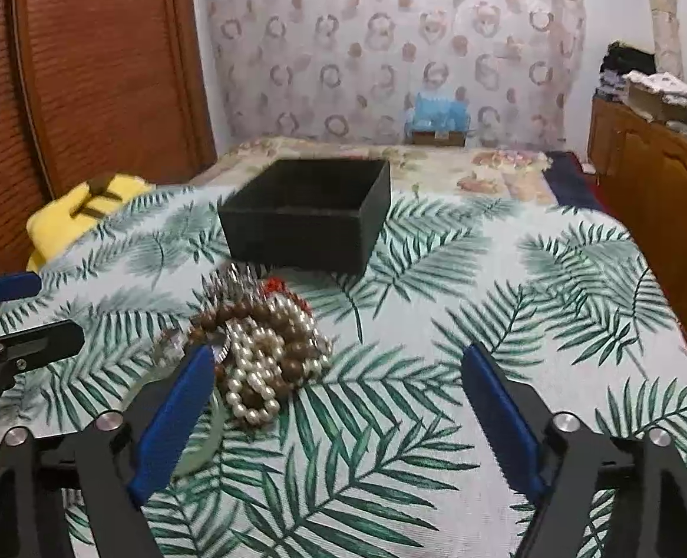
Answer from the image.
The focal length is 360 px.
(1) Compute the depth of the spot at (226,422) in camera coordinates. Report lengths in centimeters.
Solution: 19.5
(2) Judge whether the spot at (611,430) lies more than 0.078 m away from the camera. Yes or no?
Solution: yes
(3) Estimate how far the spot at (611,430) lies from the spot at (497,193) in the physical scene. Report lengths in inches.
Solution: 40.3
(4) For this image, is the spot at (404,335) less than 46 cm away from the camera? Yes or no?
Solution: yes
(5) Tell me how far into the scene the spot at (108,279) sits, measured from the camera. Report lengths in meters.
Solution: 0.325
